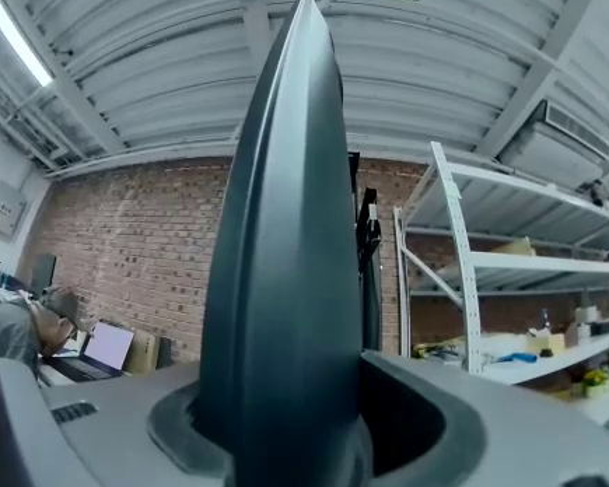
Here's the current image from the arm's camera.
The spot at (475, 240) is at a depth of 127.7 centimeters.
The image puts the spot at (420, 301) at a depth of 116.2 centimeters.
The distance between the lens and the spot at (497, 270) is 67.1 centimeters.
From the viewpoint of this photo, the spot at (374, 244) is 43.4 centimeters away.
